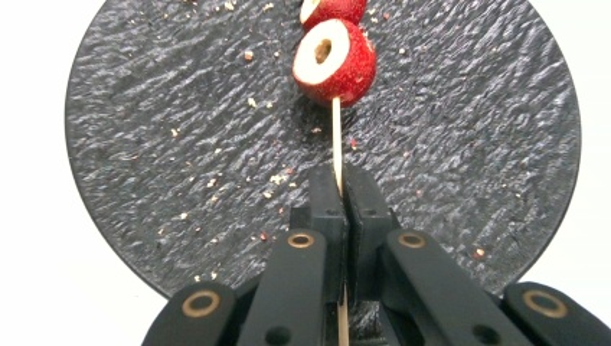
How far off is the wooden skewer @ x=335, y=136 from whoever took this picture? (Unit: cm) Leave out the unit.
10.2
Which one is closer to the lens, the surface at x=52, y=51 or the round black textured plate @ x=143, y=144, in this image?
round black textured plate @ x=143, y=144
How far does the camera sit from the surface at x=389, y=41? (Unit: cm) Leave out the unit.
15.1
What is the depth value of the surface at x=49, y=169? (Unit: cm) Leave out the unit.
13.4
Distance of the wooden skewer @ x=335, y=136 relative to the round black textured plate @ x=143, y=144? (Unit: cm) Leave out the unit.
7.5
